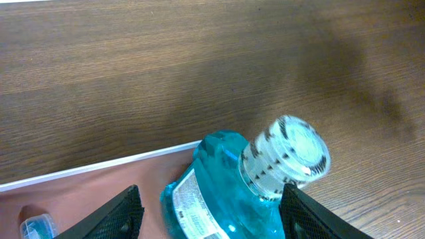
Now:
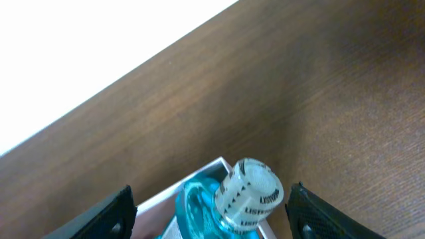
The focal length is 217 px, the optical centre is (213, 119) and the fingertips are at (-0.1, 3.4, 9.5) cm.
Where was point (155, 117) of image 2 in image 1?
[120, 63]
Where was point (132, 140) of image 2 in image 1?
[84, 78]
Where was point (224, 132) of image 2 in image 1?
[194, 107]
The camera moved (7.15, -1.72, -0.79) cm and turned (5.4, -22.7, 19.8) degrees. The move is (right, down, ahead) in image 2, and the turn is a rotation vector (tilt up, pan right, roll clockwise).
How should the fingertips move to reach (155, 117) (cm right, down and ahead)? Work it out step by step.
Match in image 1: (120, 63)
Lens distortion: small
With the camera's turn undone = (120, 63) rotated by (-5.4, 22.7, -19.8) degrees = (202, 105)
Disparity in x = 202 - 155 = 47 px
Pixels from centre = 202 - 213 = -11 px
Depth = (focal length × move right - pixels from centre × move ahead) / disparity = (217 × 7.15 - (-11) × (-0.79)) / 47 = (1551.55 - 8.69) / 47 = 1542.86 / 47 = 32.8 cm
Right of the camera = (x - centre x) × depth / focal length = (155 - 213) × 32.8 / 217 = -8.8 cm
Down from the camera = (y - centre y) × depth / focal length = (117 - 119) × 32.8 / 217 = -0.3 cm
Offset = (right, down, depth) - fingertips = (-8.8, -0.3, 32.8) - (-0.1, 3.4, 9.5) = (-8.7, -3.7, 23.3) cm
Is that point where the fingertips would close? no
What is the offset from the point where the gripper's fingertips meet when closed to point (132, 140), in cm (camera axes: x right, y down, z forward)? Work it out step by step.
Match in image 1: (84, 78)
Lens distortion: small
With the camera's turn undone = (84, 78) rotated by (-5.4, 22.7, -19.8) degrees = (180, 129)
Disparity in x = 180 - 132 = 48 px
Pixels from centre = 180 - 213 = -33 px
Depth = (focal length × move right - pixels from centre × move ahead) / disparity = (217 × 7.15 - (-33) × (-0.79)) / 48 = (1551.55 - 26.07) / 48 = 1525.48 / 48 = 31.8 cm
Right of the camera = (x - centre x) × depth / focal length = (132 - 213) × 31.8 / 217 = -11.9 cm
Down from the camera = (y - centre y) × depth / focal length = (140 - 119) × 31.8 / 217 = 3.1 cm
Offset = (right, down, depth) - fingertips = (-11.9, 3.1, 31.8) - (-0.1, 3.4, 9.5) = (-11.8, -0.3, 22.3) cm
Is that point where the fingertips would close? no
